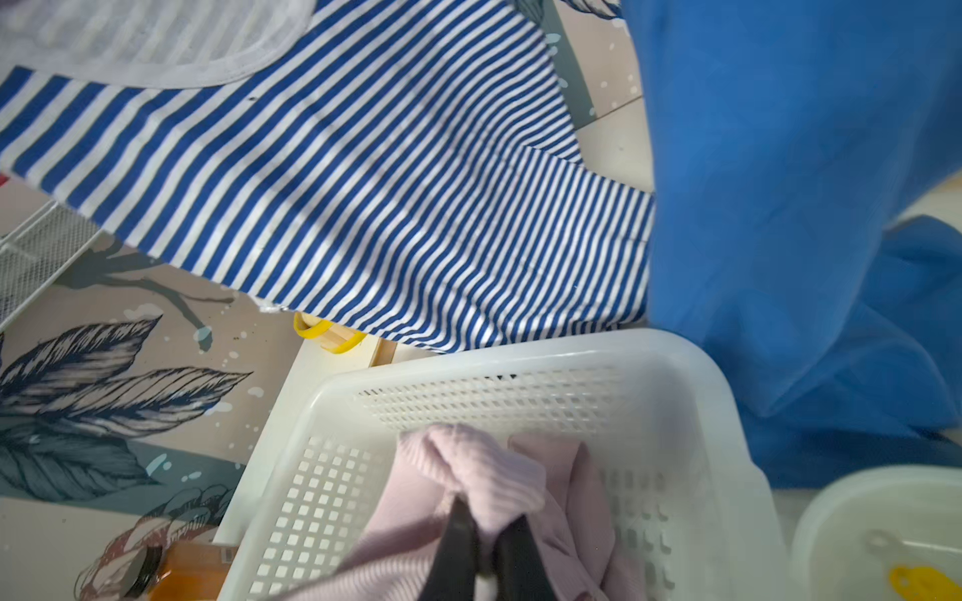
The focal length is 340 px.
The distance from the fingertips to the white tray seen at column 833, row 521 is 6.1 inches.
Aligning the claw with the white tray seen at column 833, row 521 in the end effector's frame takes 5.7 inches right and 2.0 inches down.
